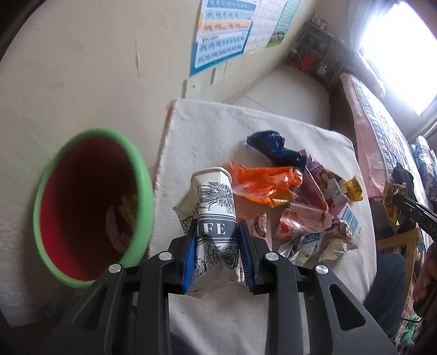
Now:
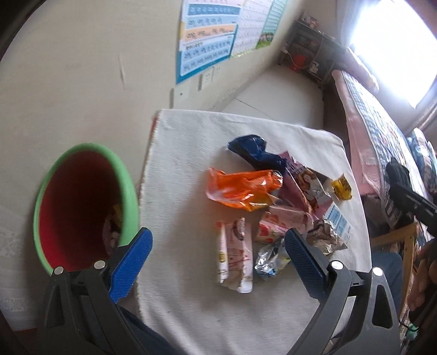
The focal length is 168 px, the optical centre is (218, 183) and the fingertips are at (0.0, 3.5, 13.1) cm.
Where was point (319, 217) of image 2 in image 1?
[334, 217]
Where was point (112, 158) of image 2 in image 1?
[127, 144]
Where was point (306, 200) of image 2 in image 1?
[324, 198]
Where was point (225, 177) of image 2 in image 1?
[246, 171]
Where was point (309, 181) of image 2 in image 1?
[326, 180]
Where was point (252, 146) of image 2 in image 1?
[272, 142]
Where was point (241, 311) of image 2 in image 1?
[257, 310]
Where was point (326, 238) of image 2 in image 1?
[342, 237]
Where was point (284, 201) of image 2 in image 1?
[301, 199]
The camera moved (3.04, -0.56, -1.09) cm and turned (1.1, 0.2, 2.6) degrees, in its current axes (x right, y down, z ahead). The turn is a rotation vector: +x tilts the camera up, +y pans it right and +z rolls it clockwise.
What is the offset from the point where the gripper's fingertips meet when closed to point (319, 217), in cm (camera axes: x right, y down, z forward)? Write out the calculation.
In image 1: (334, 217)
Lens distortion: too large to triangulate
Depth ≈ 25.1 cm
Right of the camera ≈ 17.6 cm
Down from the camera ≈ 5.9 cm
Offset = (right, down, depth) - fingertips = (17.6, 5.9, 25.1) - (0.0, 3.5, 13.1) = (17.6, 2.4, 12.0) cm
Between the fingers? no
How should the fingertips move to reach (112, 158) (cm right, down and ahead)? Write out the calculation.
In image 1: (127, 144)
Lens distortion: too large to triangulate
Depth ≈ 21.2 cm
Right of the camera ≈ -15.8 cm
Down from the camera ≈ -3.8 cm
Offset = (right, down, depth) - fingertips = (-15.8, -3.8, 21.2) - (0.0, 3.5, 13.1) = (-15.8, -7.3, 8.1) cm
Between the fingers? no
